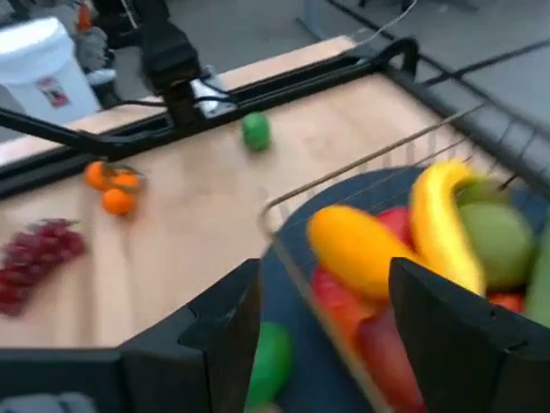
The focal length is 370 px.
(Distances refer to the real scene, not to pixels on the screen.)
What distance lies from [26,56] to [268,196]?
197.1 centimetres

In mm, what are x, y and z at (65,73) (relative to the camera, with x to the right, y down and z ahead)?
(-1136, -720, 2048)

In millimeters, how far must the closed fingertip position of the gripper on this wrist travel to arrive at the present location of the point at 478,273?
212

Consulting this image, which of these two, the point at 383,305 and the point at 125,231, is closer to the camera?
the point at 383,305

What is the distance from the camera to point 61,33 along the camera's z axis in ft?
6.435

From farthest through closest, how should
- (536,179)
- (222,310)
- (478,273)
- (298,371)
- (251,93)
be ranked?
(251,93), (536,179), (298,371), (478,273), (222,310)

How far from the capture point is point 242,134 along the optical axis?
2.032 feet

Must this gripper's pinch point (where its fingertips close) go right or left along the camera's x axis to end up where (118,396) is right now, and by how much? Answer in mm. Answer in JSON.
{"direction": "left", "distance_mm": 30}

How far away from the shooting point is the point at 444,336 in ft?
0.241

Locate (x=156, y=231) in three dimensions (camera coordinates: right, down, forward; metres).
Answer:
(-0.158, 0.033, 0.501)

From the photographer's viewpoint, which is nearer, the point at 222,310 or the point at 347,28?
the point at 222,310

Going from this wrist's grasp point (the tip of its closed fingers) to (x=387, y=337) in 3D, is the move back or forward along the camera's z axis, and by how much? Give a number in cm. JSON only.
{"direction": "forward", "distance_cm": 14.2}

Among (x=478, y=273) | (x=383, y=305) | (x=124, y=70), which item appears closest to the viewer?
(x=478, y=273)

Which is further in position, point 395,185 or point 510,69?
point 510,69

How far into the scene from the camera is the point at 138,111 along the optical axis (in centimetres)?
71.9

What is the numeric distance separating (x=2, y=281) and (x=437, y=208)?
19.04 inches

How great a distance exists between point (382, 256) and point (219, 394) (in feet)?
0.789

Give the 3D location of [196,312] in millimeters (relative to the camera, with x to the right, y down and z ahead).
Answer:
(-15, 20, 71)

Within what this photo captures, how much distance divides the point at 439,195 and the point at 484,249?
5.8cm

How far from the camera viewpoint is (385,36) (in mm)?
2589

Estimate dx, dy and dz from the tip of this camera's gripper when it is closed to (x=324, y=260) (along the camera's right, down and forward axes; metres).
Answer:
(0.029, 0.029, 0.214)

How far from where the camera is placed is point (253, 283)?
0.088 m

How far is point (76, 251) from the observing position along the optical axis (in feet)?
1.607

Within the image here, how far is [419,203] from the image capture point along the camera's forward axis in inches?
12.68

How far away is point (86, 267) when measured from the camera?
478mm

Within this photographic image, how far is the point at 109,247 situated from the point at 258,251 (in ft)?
0.669

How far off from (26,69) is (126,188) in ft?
6.125
